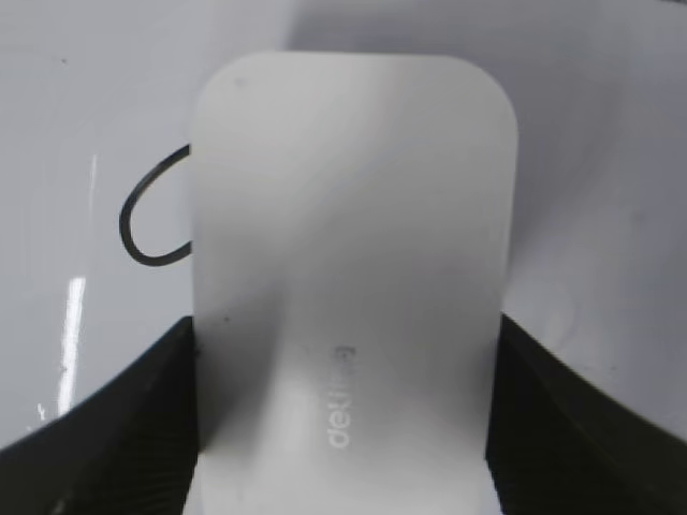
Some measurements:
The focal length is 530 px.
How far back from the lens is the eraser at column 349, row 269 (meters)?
0.106 m
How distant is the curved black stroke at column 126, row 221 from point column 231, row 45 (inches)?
2.6 in
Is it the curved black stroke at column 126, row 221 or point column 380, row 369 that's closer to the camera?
point column 380, row 369
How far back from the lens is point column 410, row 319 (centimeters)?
10.7 cm
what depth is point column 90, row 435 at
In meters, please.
0.074 m
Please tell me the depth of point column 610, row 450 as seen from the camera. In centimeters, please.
6.8 cm
